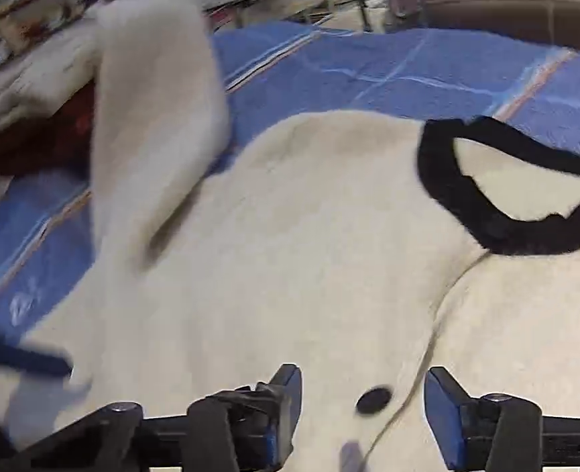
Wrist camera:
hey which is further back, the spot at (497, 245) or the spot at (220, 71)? The spot at (220, 71).
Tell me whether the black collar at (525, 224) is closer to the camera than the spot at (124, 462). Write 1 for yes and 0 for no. 0
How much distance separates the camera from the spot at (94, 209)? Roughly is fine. 45 cm.
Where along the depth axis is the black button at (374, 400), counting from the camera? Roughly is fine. 23 cm.
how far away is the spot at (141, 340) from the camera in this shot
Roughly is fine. 32 cm.
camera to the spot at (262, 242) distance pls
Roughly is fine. 35 cm.
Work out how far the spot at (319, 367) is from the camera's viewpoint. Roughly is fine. 26 cm.
